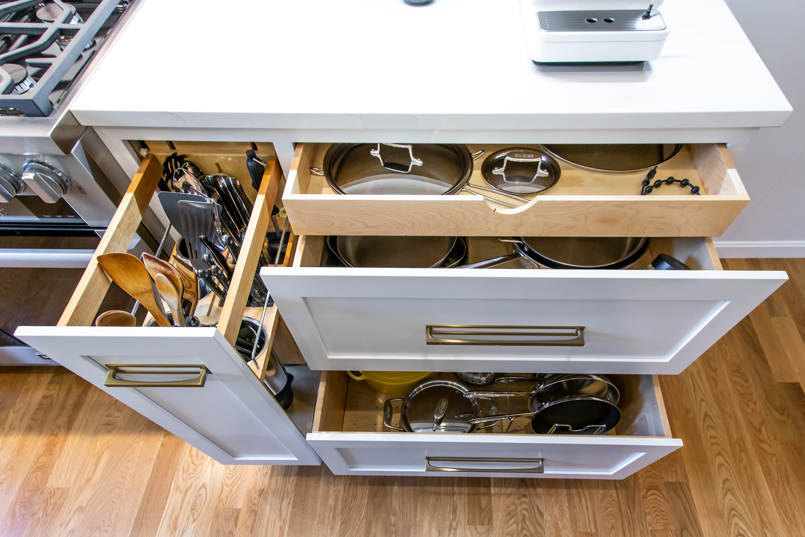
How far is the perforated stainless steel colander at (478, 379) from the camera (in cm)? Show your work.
Edges: (455, 374), (501, 374)
Physical span across the line of sight: about 11.2 cm
Apparent span = 501 - 455 = 46 px
Focal length: about 470 px
Distance = focal length * physical span / apparent span = 470 * 11.2 / 46 = 114.4 cm
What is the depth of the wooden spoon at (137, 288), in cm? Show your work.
Edges: (102, 254), (172, 324)
Physical span across the line of sight: about 15.3 cm
Apparent span = sqrt((172 - 102)^2 + (324 - 254)^2) = 99 px
Distance = focal length * physical span / apparent span = 470 * 15.3 / 99 = 72.6 cm
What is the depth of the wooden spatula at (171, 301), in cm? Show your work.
Edges: (158, 273), (186, 326)
Physical span across the line of sight: about 9.7 cm
Apparent span = sqrt((186 - 158)^2 + (326 - 273)^2) = 60 px
Distance = focal length * physical span / apparent span = 470 * 9.7 / 60 = 76.0 cm
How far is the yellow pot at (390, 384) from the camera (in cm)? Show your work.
Edges: (346, 372), (433, 372)
Physical span across the line of sight: about 20.3 cm
Apparent span = 433 - 346 = 87 px
Distance = focal length * physical span / apparent span = 470 * 20.3 / 87 = 109.7 cm
